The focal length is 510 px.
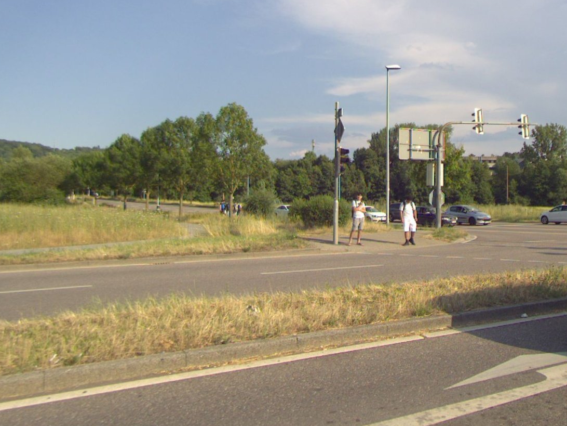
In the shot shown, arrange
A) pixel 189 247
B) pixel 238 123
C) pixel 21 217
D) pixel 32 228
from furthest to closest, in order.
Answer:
pixel 238 123, pixel 21 217, pixel 32 228, pixel 189 247

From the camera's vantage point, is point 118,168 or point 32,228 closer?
point 32,228

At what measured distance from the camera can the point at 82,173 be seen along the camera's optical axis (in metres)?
80.4

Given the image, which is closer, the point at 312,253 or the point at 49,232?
the point at 312,253

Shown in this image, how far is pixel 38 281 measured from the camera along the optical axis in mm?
9762

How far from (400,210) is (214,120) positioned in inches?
916

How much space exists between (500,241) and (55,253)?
13.0 meters

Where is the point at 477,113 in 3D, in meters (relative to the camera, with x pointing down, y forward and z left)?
(-5.24, 26.66, -10.59)

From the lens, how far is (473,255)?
40.7ft

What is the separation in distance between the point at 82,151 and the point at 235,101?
48703mm

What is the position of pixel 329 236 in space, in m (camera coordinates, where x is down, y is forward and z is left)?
(0.74, 16.82, -1.56)

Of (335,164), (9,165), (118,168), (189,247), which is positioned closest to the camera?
(189,247)

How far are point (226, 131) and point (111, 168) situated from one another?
31543 millimetres

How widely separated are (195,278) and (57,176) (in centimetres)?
8049

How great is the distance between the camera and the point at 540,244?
15.2 metres

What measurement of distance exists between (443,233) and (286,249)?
723 cm

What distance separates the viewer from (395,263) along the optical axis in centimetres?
1103

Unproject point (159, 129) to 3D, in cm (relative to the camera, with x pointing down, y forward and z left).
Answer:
(-728, 4795, 1104)

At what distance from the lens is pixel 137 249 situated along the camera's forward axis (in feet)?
44.2

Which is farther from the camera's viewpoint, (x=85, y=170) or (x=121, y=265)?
(x=85, y=170)

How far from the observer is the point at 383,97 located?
24054mm

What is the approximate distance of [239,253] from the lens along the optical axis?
1401cm

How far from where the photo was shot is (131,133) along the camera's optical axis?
58.7m
